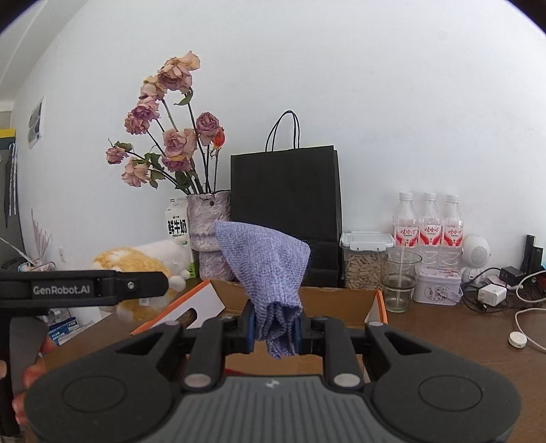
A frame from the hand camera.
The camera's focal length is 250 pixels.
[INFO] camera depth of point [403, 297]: 451mm
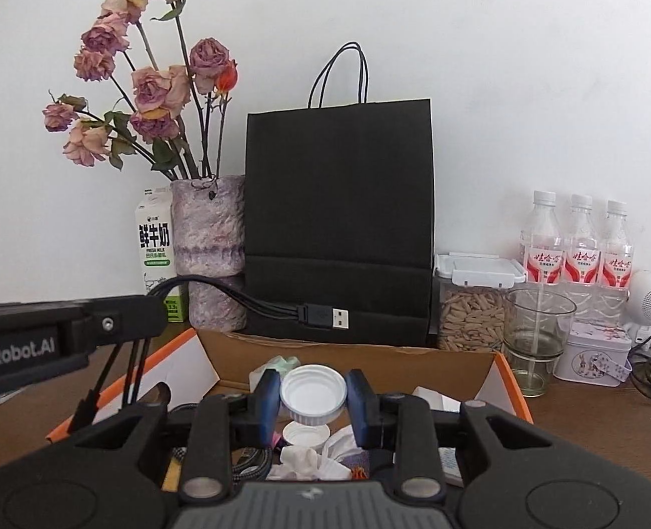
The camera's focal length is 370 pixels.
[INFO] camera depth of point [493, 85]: 462mm
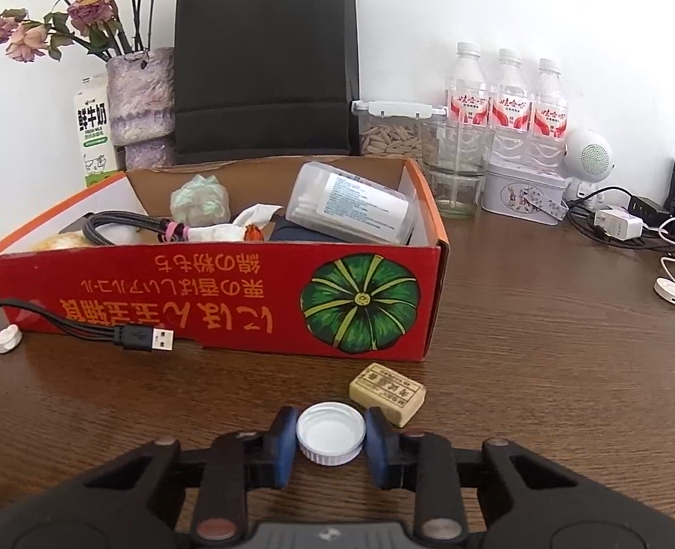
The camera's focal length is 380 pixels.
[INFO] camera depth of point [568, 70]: 458mm
